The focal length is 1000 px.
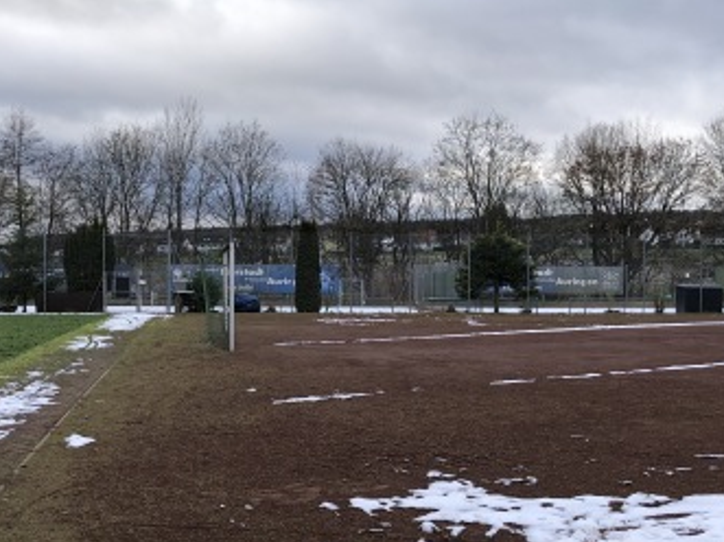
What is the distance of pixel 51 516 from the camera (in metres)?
6.48

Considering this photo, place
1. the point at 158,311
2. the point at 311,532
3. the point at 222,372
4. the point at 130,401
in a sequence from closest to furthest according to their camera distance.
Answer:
the point at 311,532 → the point at 130,401 → the point at 222,372 → the point at 158,311

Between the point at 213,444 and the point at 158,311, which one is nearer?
the point at 213,444

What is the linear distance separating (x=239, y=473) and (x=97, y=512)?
1.56m

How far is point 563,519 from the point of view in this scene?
21.0 feet

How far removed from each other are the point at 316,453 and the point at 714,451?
11.5ft

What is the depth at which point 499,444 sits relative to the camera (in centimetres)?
912

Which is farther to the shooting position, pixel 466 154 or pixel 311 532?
pixel 466 154

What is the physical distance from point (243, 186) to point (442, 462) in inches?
2549

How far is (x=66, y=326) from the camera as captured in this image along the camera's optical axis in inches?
1195

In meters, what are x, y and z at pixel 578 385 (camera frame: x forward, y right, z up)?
(14.00, 3.01, -1.61)

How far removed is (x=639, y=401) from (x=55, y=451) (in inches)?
276

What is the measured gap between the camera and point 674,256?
68937 millimetres

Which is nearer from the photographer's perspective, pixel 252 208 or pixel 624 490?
pixel 624 490

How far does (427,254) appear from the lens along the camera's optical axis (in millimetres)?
65462

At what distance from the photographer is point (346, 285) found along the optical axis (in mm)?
49453

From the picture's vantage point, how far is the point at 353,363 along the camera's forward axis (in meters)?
17.6

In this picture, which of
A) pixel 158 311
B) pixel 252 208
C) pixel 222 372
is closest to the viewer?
pixel 222 372

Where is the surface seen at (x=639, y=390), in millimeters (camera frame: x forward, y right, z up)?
(13407, 3690, -1593)

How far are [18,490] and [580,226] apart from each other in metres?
67.9

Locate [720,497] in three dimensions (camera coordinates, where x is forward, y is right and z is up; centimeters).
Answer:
(700, 250, -158)

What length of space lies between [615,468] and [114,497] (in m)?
3.94

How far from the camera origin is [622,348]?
21.6 m
